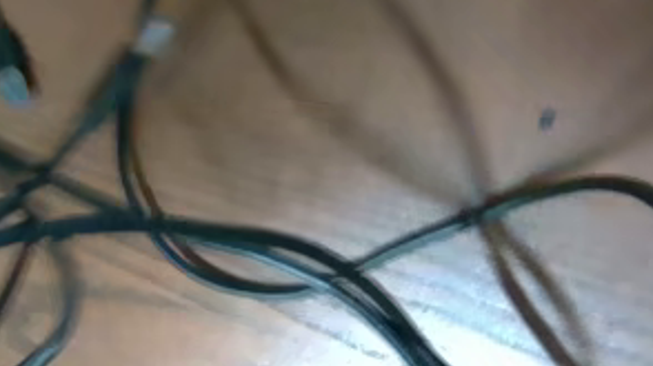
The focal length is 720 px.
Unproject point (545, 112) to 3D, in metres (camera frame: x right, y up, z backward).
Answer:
(0.062, 0.020, -0.228)

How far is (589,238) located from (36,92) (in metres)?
0.225

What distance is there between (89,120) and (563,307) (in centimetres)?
19.1

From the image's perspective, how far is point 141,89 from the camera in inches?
11.19

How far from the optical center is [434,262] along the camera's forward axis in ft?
0.793

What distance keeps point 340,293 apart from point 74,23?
0.160 meters

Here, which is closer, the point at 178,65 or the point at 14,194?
the point at 178,65

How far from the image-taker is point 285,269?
26.2cm

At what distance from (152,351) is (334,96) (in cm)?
12.7

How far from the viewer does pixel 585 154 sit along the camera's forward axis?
0.736ft

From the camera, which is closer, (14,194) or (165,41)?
(165,41)

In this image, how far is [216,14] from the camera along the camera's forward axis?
0.884 ft

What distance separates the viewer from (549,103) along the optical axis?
228 mm

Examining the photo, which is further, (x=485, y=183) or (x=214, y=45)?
(x=214, y=45)

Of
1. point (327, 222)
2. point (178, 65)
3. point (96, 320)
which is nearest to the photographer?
point (327, 222)

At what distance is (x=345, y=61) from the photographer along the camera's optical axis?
25.1cm

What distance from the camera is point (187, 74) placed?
276mm

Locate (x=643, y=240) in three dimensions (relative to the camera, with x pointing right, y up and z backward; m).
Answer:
(0.086, -0.016, -0.220)

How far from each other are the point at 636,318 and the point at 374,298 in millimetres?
76

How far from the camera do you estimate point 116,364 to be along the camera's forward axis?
29.4cm

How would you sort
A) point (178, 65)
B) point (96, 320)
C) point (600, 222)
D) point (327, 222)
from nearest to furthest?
point (600, 222) < point (327, 222) < point (178, 65) < point (96, 320)

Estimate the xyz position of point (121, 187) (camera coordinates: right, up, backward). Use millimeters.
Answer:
(-85, -2, -289)

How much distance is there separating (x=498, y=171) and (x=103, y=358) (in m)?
0.178
